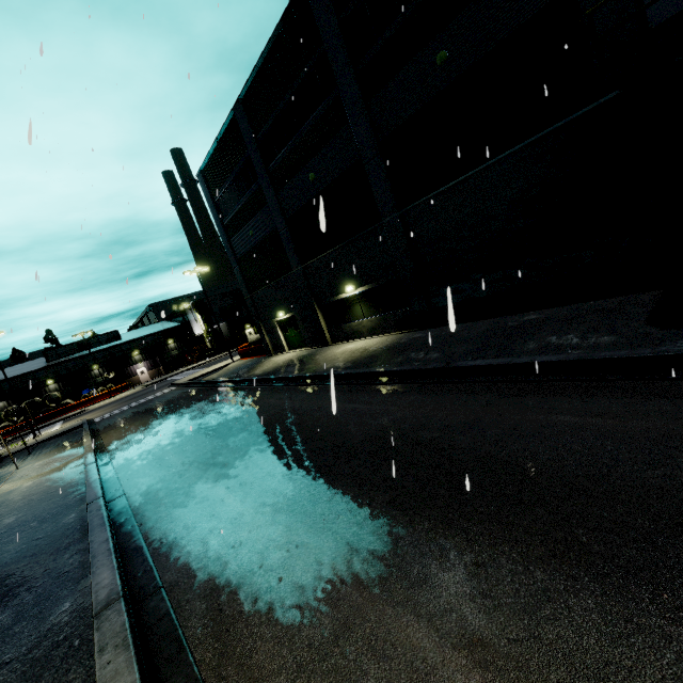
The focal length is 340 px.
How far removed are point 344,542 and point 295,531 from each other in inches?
34.9

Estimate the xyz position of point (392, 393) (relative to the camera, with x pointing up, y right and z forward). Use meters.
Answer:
(-1.36, 1.33, 8.97)

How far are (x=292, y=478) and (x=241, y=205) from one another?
854 inches

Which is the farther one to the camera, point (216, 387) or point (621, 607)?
point (216, 387)

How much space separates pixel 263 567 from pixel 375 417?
4029 mm

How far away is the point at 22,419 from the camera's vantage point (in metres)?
47.1

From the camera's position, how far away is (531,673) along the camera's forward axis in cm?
235

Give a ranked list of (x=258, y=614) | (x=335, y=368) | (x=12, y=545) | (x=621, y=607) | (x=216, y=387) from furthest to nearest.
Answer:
1. (x=216, y=387)
2. (x=335, y=368)
3. (x=12, y=545)
4. (x=258, y=614)
5. (x=621, y=607)

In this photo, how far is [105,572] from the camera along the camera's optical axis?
4.92 meters

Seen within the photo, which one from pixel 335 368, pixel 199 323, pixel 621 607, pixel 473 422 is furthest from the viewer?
pixel 199 323

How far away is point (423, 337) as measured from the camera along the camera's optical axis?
13867 millimetres

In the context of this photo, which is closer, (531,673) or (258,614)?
(531,673)

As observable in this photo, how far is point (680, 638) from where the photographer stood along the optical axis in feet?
7.39

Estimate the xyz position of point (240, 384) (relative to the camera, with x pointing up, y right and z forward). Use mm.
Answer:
(-2417, -5639, 19094)

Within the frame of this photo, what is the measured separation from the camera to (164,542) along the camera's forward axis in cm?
571

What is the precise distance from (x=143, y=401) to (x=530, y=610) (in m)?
32.9

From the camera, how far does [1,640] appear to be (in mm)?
4871

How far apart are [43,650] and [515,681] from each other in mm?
5808

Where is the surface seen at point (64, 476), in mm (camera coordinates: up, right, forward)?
(-5324, -10922, 13469)

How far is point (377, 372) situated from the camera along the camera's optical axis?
10.6 meters

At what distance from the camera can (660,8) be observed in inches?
301

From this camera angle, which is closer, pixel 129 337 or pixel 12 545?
pixel 12 545

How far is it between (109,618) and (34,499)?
10.8 m
